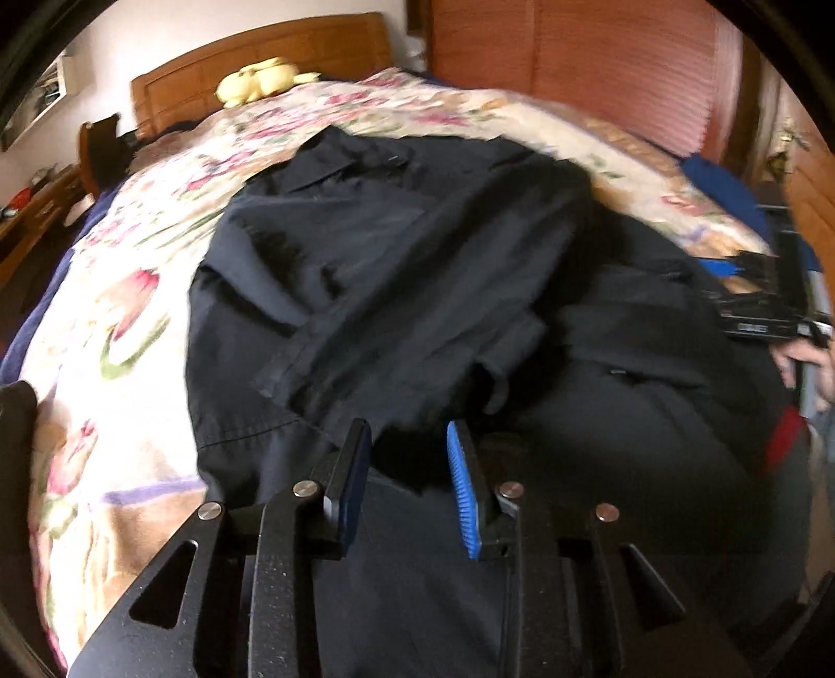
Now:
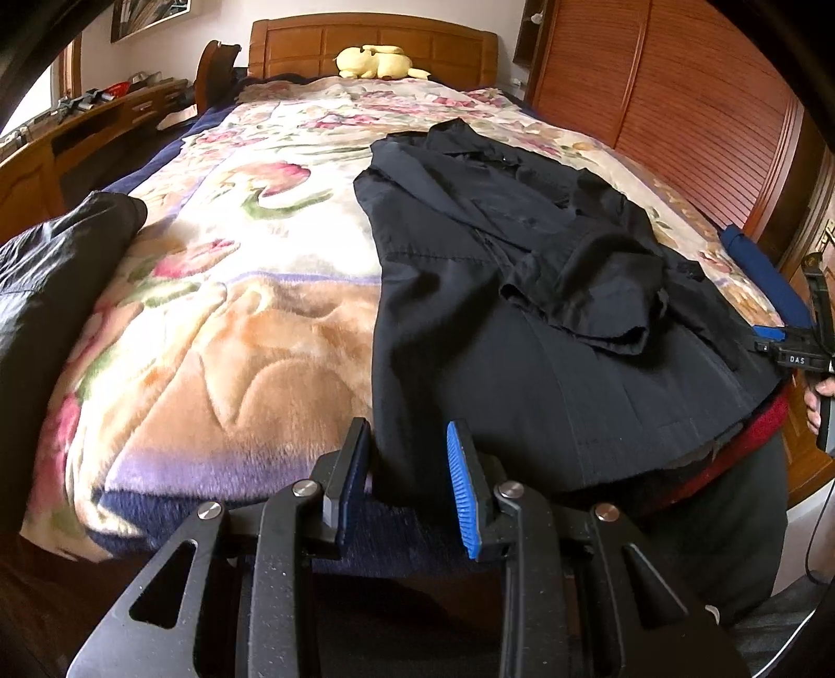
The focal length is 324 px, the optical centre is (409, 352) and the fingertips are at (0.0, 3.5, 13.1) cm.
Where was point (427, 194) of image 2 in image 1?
[256, 289]
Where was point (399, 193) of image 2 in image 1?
[221, 307]
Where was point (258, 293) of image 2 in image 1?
[107, 540]
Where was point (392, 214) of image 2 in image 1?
[206, 360]
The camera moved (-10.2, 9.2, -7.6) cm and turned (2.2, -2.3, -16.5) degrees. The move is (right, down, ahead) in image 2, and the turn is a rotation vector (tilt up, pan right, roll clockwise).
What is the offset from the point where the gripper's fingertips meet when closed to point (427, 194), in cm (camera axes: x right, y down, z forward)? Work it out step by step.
In image 1: (256, 289)
Lens distortion: too large to triangulate
Depth by eye ≈ 28.6 cm
Right of the camera ≈ 1.8 cm
Down from the camera ≈ -15.3 cm
Offset = (right, down, depth) - fingertips = (1.8, -15.3, 28.6) - (0.0, 3.5, 13.1) = (1.8, -18.8, 15.5) cm
Between the fingers? no
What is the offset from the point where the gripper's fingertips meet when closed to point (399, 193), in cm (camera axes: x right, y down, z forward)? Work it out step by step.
In image 1: (221, 307)
Lens distortion: too large to triangulate
Depth by eye ≈ 27.9 cm
Right of the camera ≈ -0.9 cm
Down from the camera ≈ -15.0 cm
Offset = (right, down, depth) - fingertips = (-0.9, -15.0, 27.9) - (0.0, 3.5, 13.1) = (-0.9, -18.5, 14.8) cm
Between the fingers? no
